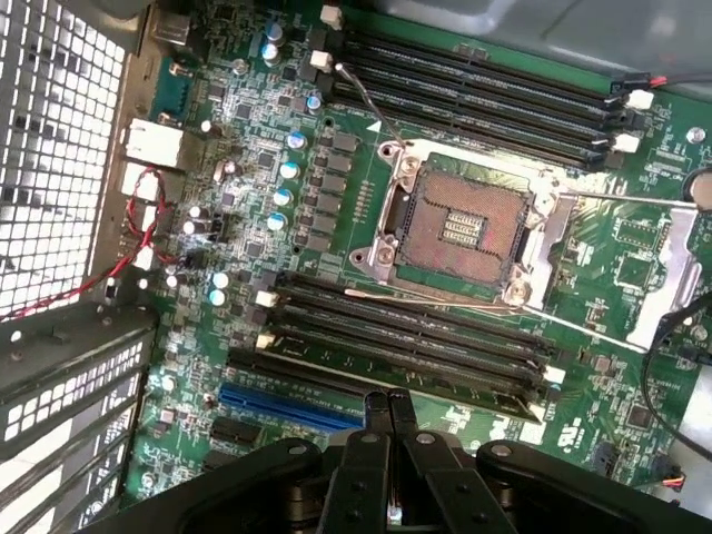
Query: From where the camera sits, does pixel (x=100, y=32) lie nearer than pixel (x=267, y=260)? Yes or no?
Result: Yes
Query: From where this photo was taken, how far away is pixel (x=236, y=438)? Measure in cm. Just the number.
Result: 23.1
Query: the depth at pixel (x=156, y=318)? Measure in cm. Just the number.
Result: 23.3
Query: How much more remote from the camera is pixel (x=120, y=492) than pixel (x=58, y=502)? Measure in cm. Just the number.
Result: 5.9
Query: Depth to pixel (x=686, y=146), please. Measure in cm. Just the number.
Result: 21.5
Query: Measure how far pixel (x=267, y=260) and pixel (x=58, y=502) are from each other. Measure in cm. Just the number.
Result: 14.0
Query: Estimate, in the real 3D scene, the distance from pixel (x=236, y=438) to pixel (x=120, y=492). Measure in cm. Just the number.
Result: 8.0
